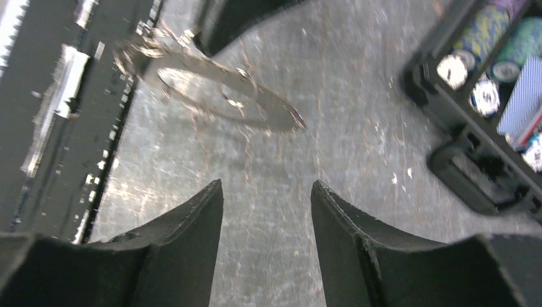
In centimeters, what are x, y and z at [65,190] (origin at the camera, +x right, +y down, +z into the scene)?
(-20.9, 3.7, 28.0)

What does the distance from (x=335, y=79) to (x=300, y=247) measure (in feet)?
0.69

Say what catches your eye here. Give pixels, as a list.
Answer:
- keyring (255, 102)

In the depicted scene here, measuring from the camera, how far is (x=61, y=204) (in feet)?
0.92

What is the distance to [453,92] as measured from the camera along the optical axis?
310mm

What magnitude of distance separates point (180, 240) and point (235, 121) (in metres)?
0.25

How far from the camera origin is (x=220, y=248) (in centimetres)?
31.2

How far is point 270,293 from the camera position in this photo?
32.3 cm

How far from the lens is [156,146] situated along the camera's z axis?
0.30m

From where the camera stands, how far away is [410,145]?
36.4 cm

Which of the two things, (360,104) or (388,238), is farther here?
(360,104)

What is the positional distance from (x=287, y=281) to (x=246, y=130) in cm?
18.5

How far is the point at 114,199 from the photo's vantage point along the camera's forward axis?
29.0 centimetres

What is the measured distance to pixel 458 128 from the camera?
0.33 m

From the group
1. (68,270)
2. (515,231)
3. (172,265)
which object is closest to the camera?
(68,270)

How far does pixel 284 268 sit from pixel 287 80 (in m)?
0.23

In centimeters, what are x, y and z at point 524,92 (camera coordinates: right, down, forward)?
(29.8, -7.2, 32.0)

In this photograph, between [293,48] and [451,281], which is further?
[293,48]
